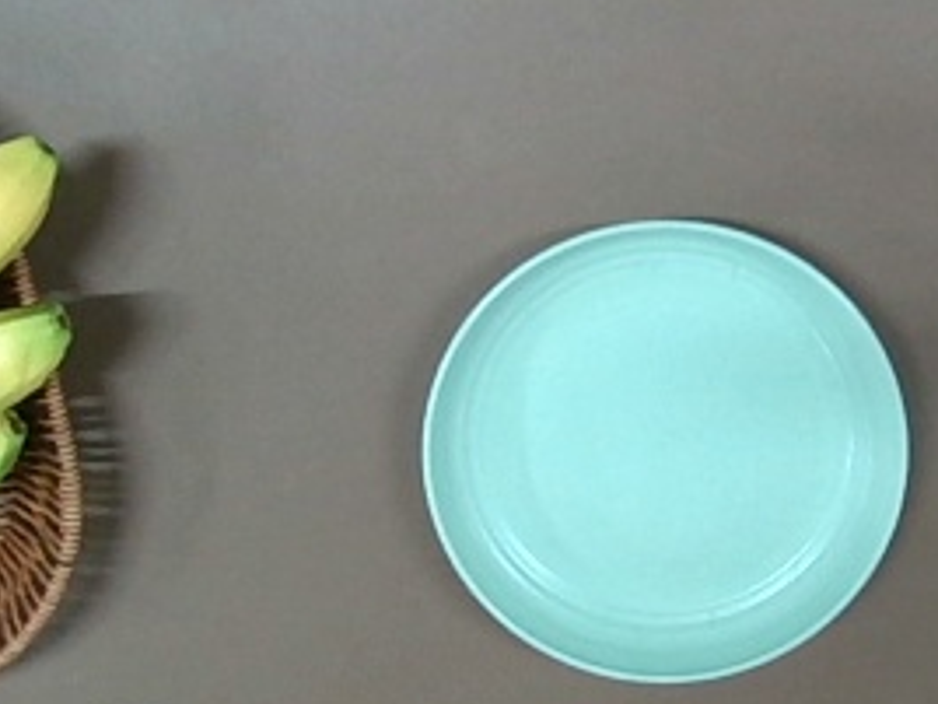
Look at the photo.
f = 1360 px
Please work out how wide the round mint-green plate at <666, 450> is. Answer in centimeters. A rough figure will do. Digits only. 20
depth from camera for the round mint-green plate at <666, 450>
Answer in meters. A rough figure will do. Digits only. 0.58
